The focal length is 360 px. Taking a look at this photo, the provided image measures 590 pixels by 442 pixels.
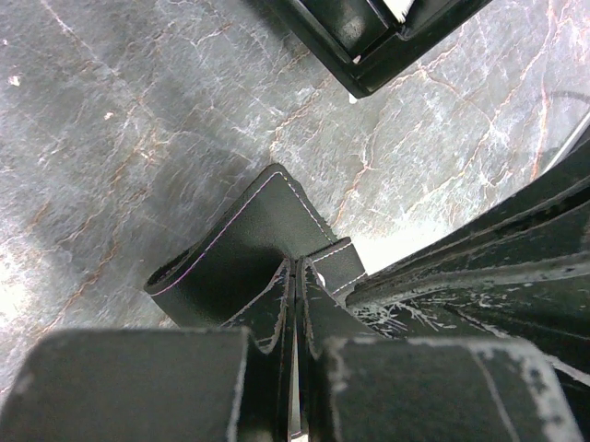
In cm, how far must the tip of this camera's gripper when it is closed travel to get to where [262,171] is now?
4.5

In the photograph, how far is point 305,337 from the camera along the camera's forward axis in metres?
0.076

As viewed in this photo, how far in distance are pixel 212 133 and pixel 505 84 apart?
0.227 m

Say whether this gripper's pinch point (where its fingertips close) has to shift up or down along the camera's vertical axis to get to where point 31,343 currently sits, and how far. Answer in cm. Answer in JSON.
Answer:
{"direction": "down", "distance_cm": 2.1}

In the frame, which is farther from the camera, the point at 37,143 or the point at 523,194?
the point at 37,143

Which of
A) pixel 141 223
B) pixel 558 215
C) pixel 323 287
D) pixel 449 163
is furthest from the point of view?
pixel 449 163

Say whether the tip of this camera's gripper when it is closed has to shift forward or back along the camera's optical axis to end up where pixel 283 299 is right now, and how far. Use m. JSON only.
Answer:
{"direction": "back", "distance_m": 0.048}

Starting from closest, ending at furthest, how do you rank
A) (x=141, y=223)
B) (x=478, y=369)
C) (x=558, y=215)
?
(x=478, y=369) → (x=558, y=215) → (x=141, y=223)

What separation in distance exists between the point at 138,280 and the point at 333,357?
12.0 cm

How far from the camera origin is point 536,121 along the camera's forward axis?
0.957 feet

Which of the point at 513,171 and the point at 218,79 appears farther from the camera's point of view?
the point at 513,171

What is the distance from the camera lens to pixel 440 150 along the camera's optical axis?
0.741 feet

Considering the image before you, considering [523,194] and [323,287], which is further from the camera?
[323,287]

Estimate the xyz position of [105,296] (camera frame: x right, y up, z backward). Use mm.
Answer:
(-70, -27, -129)

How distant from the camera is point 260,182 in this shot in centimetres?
14.5

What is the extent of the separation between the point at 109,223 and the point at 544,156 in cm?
33.4

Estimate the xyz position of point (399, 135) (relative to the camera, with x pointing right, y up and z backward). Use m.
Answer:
(0.056, 0.049, -0.204)

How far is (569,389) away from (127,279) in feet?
0.466

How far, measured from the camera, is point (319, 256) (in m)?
0.158

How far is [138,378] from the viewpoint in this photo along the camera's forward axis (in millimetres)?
31

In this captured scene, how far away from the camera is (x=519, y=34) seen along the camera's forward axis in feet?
0.862

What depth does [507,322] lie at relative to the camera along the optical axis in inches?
3.62

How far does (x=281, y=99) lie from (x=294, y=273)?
79 mm

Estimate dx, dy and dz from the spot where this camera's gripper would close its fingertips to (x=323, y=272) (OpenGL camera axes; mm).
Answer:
(12, -2, -10)

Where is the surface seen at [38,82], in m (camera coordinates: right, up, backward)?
(-0.082, 0.044, -0.112)

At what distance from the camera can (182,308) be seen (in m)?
0.130

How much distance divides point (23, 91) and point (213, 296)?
0.294ft
